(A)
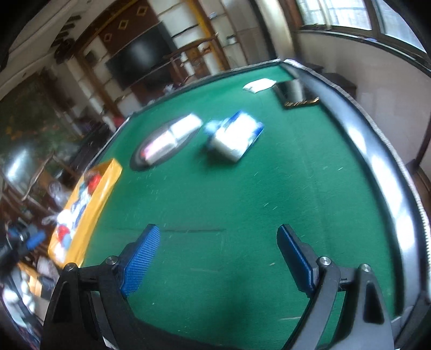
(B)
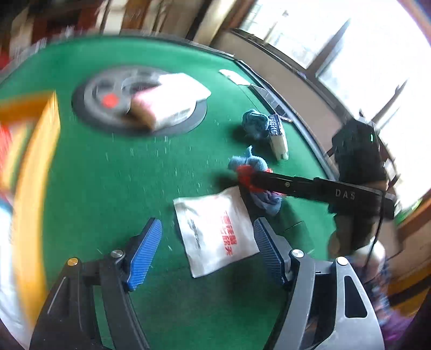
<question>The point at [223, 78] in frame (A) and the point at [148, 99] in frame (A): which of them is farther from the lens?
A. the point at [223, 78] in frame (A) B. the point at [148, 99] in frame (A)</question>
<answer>B</answer>
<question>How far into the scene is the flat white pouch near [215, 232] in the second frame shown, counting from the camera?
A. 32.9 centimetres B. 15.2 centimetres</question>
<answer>B</answer>
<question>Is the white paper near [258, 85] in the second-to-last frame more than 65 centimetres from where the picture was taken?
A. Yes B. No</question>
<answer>B</answer>
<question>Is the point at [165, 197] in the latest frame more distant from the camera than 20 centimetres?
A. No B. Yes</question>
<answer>A</answer>
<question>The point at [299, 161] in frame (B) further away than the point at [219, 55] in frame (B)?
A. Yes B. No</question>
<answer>B</answer>
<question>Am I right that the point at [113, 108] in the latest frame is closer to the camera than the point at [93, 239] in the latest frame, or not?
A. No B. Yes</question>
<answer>A</answer>
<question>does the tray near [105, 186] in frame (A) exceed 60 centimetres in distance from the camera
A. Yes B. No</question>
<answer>B</answer>
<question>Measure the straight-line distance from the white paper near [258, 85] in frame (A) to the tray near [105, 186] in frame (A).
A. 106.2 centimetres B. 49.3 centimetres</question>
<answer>B</answer>
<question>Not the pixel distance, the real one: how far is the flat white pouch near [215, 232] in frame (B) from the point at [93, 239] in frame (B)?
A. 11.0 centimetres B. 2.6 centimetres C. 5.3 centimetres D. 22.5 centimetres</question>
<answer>A</answer>
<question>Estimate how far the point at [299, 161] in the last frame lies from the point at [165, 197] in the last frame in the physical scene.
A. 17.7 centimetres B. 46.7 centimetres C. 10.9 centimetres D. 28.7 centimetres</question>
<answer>D</answer>
